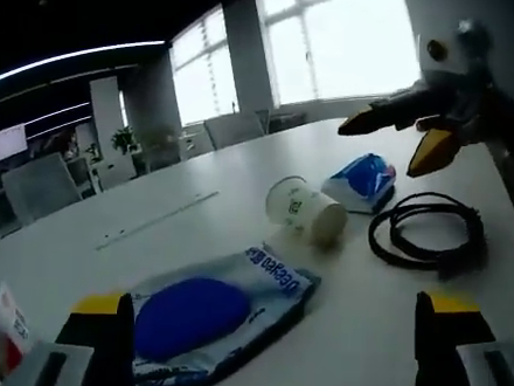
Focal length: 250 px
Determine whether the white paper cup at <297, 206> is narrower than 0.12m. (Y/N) Y
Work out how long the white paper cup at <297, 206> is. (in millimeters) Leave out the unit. 102
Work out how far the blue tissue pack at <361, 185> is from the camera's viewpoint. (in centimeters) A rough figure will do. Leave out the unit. 35
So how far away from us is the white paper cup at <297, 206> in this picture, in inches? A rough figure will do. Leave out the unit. 11
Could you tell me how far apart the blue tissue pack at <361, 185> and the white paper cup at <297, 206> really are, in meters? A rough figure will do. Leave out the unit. 0.13
